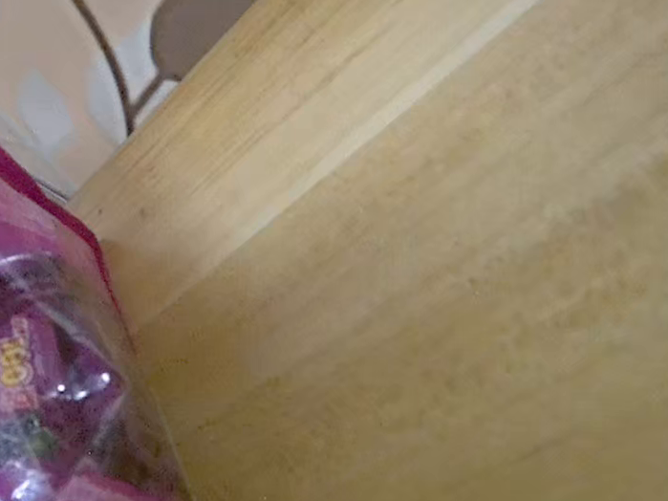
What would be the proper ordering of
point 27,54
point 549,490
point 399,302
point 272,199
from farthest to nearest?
point 27,54, point 272,199, point 399,302, point 549,490

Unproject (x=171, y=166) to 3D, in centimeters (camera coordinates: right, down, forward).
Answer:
(-4.1, -2.0, 16.4)

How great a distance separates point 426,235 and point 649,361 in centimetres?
3.7

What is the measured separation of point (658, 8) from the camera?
12.0 centimetres

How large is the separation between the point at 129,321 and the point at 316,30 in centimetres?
7.4

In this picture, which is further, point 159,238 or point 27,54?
point 27,54

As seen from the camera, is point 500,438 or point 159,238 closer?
point 500,438

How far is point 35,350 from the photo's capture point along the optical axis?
9.9cm

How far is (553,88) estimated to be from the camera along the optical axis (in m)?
0.122

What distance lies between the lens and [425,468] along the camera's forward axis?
10.6cm

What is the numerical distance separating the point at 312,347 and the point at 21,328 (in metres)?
0.054

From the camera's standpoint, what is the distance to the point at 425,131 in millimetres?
131

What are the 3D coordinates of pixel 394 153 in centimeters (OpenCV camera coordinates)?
(0.9, -1.6, 13.2)

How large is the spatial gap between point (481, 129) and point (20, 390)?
0.285 feet

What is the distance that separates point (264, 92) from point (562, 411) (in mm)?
91

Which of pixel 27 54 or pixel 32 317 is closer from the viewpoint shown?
pixel 32 317

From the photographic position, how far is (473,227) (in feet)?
0.389

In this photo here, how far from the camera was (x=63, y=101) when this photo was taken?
1.062 ft

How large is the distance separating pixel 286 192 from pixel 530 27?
1.86 inches

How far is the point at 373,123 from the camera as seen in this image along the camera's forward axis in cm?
13.7

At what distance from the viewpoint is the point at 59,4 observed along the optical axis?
282 millimetres

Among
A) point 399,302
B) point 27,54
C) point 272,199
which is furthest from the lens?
point 27,54

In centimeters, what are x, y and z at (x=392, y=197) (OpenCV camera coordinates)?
(0.9, -0.8, 12.8)
